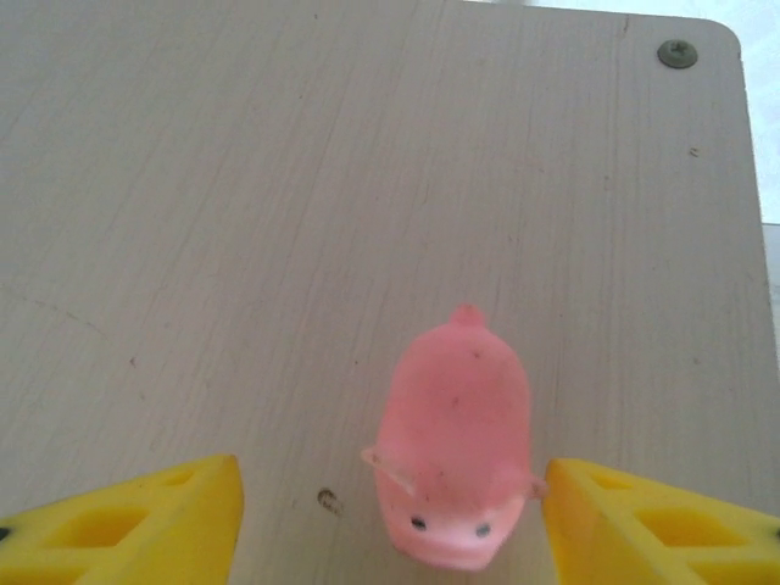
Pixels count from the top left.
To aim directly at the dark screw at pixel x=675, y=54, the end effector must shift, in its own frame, up.
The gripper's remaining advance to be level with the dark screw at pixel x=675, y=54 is 11 centimetres.
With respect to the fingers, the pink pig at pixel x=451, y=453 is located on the right.
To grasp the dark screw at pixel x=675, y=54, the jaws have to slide right.
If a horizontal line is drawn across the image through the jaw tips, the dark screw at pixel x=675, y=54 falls above it.
